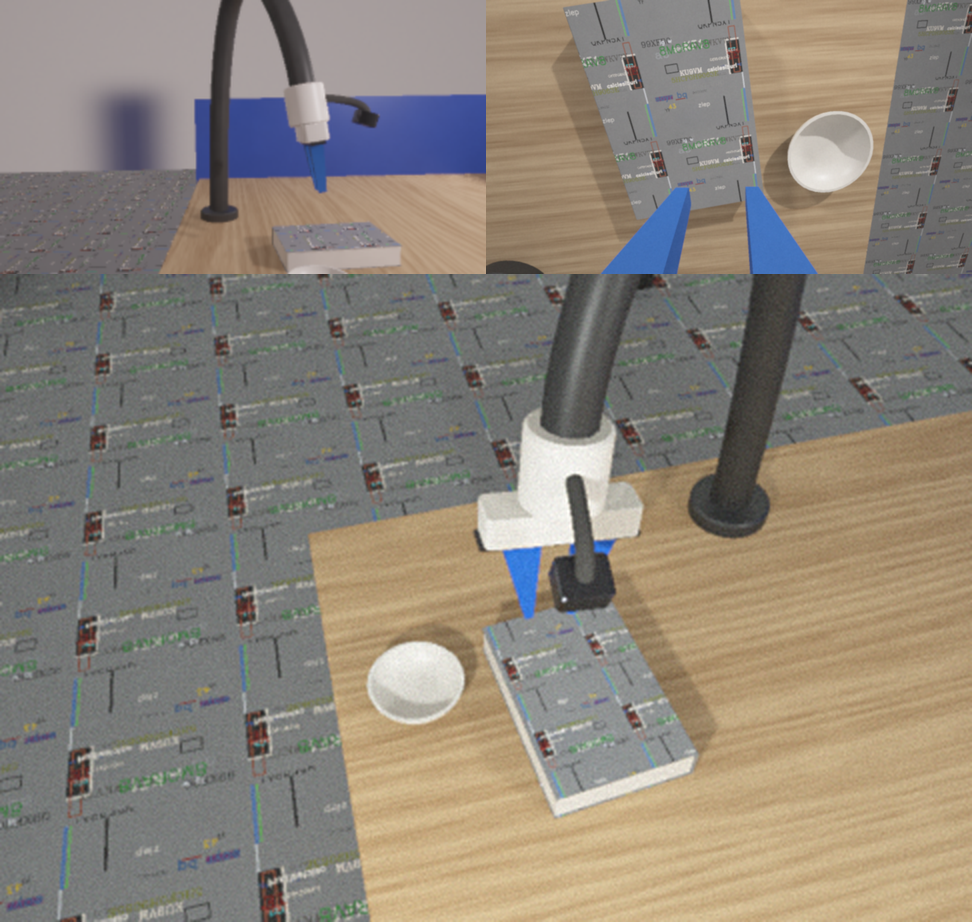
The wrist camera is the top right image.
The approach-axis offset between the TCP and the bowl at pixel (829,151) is 12.5 cm.
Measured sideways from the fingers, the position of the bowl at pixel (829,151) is 12.1 cm to the right.
